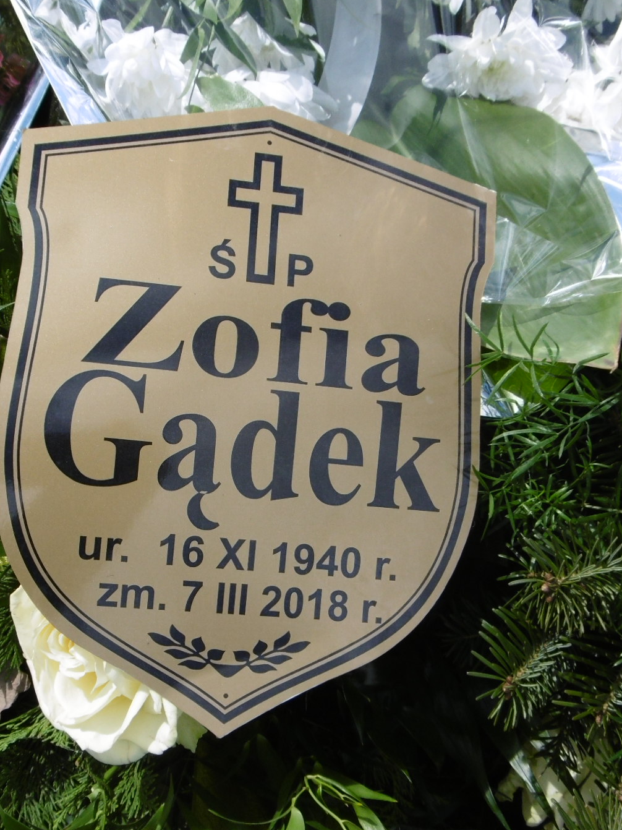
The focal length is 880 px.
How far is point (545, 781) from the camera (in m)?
0.432
